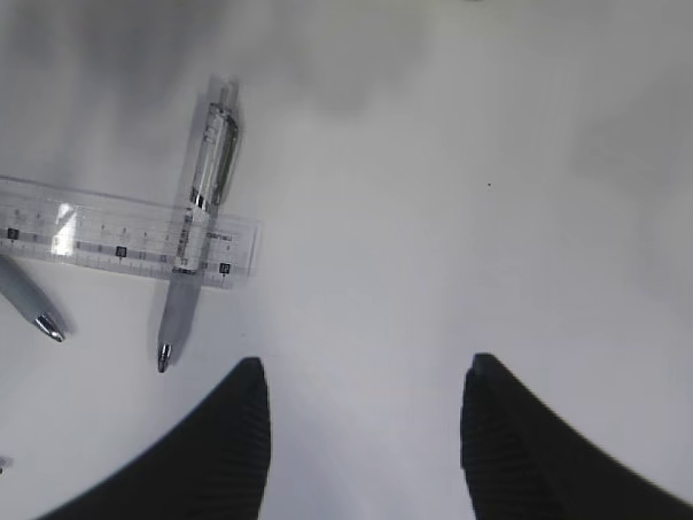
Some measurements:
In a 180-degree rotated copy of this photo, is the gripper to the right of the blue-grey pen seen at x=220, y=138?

No

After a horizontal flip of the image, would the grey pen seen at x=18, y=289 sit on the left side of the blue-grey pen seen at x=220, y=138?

No

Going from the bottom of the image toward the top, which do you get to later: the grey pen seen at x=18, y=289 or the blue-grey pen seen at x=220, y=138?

The blue-grey pen

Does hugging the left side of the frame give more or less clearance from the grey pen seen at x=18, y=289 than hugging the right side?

Less

